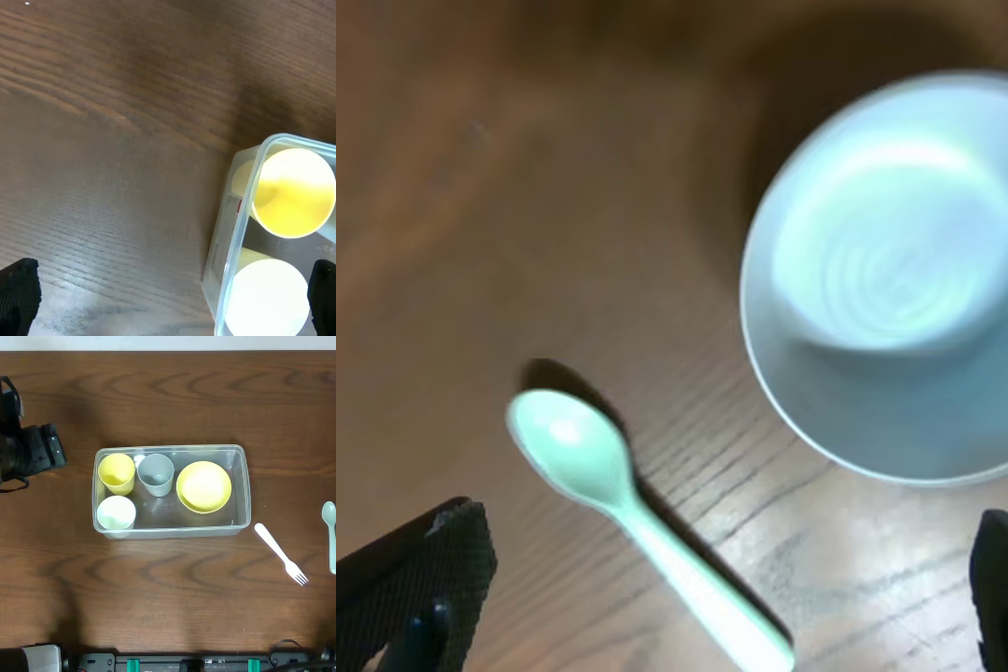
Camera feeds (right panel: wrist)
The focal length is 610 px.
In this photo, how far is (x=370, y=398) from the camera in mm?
243

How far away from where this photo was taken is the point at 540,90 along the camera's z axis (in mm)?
212

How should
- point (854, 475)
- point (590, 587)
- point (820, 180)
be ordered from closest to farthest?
point (820, 180) → point (854, 475) → point (590, 587)

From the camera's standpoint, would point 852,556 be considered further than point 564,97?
Yes

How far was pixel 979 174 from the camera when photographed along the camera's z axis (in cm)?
20.1

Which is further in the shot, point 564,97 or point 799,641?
point 799,641

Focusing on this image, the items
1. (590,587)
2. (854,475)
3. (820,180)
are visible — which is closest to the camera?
(820,180)

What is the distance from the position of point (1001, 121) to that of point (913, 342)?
80 millimetres

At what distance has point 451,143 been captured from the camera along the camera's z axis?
0.218 meters

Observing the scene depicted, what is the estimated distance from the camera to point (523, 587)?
25.6 centimetres

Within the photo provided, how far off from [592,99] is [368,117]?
0.079m

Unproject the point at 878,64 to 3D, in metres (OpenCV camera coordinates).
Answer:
(0.071, -0.093, 0.200)

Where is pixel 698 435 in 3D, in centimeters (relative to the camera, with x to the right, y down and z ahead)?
(1.1, 3.9, 23.5)

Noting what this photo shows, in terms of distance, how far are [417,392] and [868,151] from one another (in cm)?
18.9

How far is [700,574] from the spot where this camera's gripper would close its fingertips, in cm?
16.0

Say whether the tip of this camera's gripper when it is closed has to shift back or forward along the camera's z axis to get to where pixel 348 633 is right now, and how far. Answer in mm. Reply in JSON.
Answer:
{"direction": "back", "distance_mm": 28}

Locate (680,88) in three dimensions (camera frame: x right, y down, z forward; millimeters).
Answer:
(3, -85, 208)

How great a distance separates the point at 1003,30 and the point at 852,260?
92 millimetres

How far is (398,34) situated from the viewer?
21.2 centimetres

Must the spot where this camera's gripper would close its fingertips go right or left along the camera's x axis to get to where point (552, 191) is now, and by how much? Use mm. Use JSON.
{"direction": "left", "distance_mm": 50}

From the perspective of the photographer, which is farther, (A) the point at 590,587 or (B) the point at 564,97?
(A) the point at 590,587

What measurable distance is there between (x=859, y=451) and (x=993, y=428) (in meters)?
0.046

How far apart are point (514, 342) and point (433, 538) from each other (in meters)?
0.155

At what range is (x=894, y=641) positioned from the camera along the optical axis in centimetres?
24.8

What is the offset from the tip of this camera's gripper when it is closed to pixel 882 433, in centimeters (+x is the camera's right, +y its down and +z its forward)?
(6.3, -0.2, 10.3)

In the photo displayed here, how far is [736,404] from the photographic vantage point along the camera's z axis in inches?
9.09

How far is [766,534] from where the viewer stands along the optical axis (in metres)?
0.242
